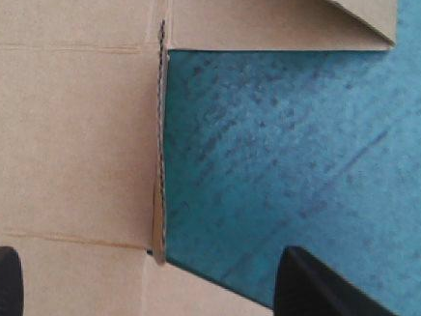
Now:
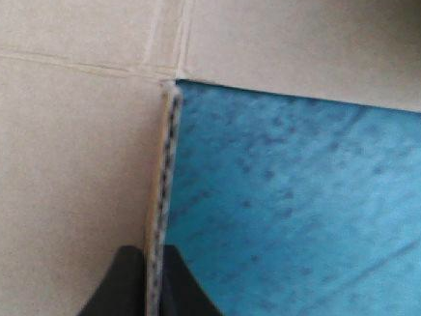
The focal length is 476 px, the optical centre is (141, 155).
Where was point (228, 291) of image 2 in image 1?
[256, 188]
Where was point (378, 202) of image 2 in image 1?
[352, 109]
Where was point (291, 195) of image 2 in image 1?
[292, 113]
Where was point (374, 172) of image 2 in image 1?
[346, 88]
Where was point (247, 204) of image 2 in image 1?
[263, 124]
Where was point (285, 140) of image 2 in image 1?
[282, 77]
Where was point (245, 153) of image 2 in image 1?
[256, 90]
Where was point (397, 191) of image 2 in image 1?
[365, 100]
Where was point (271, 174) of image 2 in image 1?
[276, 101]
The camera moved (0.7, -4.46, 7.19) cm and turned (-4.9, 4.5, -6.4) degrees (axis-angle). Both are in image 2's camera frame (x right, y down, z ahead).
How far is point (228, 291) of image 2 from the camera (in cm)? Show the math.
Match in image 1: (256, 188)
Lens distortion: small
Corrected for the turn = (256, 188) rotated by (4.9, -4.5, 6.4) degrees = (215, 157)
Parallax in y = 157 − 291 = -134 px
Pixels from centre = 157 − 155 = 2 px
Depth = (focal length × move down − pixels from centre × move ahead) ÷ parallax = (476 × (-4.46) − 2 × 7.19) ÷ (-134) = (-2122.96 − 14.38) ÷ (-134) = -2137.34 ÷ (-134) = 16.0 cm
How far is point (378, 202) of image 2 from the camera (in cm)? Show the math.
Match in image 1: (352, 109)
Lens distortion: small
Corrected for the turn = (352, 109) rotated by (4.9, -4.5, 6.4) degrees = (316, 91)
Parallax in y = 91 − 202 = -111 px
Pixels from centre = 91 − 155 = -64 px
Depth = (focal length × move down − pixels from centre × move ahead) ÷ parallax = (476 × (-4.46) − (-64) × 7.19) ÷ (-111) = (-2122.96 − (-460.16)) ÷ (-111) = -1662.8 ÷ (-111) = 15.0 cm
